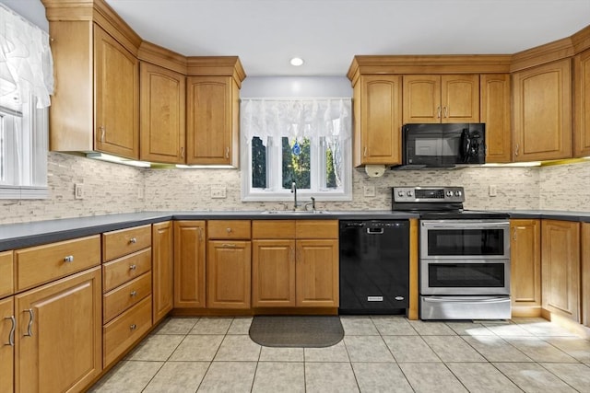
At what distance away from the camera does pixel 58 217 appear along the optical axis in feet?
6.93

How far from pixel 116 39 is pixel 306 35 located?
1.47 m

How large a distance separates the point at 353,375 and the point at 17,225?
6.96 feet

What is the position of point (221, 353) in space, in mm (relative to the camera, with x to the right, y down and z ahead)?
(-504, 1085, 2078)

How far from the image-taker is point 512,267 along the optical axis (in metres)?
2.67

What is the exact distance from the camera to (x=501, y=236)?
2.64m

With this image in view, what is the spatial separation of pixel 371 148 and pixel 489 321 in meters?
1.84

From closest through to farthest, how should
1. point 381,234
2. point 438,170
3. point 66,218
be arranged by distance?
point 66,218, point 381,234, point 438,170

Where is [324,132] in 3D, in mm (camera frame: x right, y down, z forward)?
(321, -692, 3238)

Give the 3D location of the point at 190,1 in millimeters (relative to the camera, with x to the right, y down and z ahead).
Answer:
(-724, -1352, 2088)

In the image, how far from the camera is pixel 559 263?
8.15 ft

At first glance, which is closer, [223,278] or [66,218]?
[66,218]

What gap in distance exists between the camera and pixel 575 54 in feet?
8.51

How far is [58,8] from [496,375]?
12.1ft

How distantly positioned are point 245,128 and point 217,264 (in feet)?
4.82

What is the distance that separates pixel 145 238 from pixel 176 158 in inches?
37.1

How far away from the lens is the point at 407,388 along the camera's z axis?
5.61ft

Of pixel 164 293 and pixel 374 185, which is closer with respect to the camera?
pixel 164 293

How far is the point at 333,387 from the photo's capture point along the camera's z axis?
1728mm

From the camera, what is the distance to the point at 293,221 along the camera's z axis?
265 centimetres

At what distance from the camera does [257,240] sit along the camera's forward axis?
2.66 m

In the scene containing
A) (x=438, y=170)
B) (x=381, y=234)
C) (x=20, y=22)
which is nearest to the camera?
(x=20, y=22)

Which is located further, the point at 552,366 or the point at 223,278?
the point at 223,278
